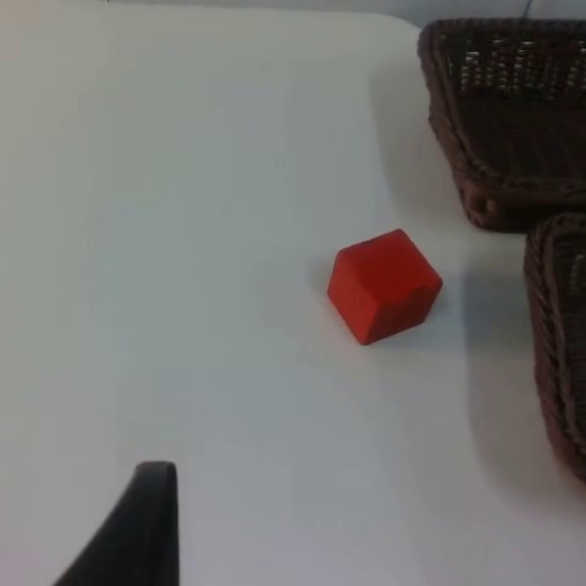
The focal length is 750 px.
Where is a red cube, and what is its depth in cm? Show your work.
Location: (383, 287)
Edge pixels: (334, 305), (429, 267)
Apparent span = sqrt((429 - 334)^2 + (305 - 267)^2) = 102 px
True span ≈ 6.8 cm
Distance = focal length * true span / apparent span = 750 * 6.8 / 102 = 50.0 cm
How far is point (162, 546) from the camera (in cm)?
9.2
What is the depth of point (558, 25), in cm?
60.0
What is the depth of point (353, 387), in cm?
48.2
